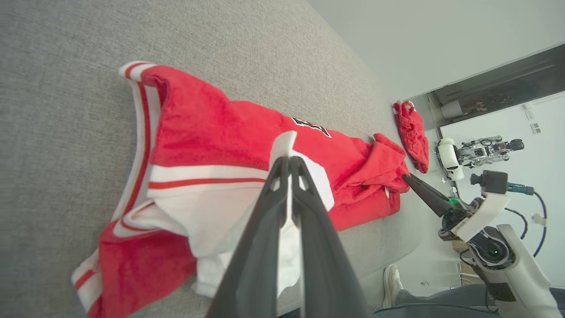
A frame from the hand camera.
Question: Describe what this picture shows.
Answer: A robot gripper reaches over a crumpled red and white garment, with another robot arm at the right and a second piece of red cloth farther back.

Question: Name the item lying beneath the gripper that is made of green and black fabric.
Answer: The fabric there is red and white.

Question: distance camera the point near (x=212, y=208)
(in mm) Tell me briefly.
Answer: The camera is 120 mm from the point near (x=212, y=208).

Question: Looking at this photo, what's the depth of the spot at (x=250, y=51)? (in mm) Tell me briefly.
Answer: It's about 226 mm away.

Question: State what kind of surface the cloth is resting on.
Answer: It rests on a flat, plain grey surface.

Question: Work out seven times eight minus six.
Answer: Fifty

